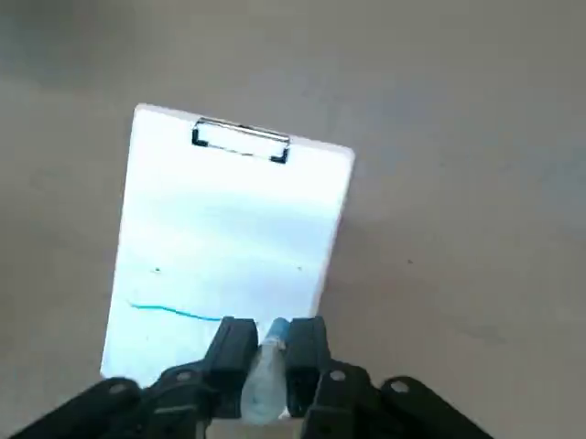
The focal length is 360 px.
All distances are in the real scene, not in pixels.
**How far is pixel (308,156) from pixel (211,240)?**
Approximately 13.1 cm.

**Pixel (44,243) is how far from the camera?**
Approximately 37.3 cm.

**Looking at this photo, what's the depth of pixel (308,156)?**
Approximately 34.7 cm.

**what depth is pixel (143,216) at**
Approximately 36.3 cm.

**How far is pixel (168,106) from me, looking through this camera?**
Approximately 34.5 cm.

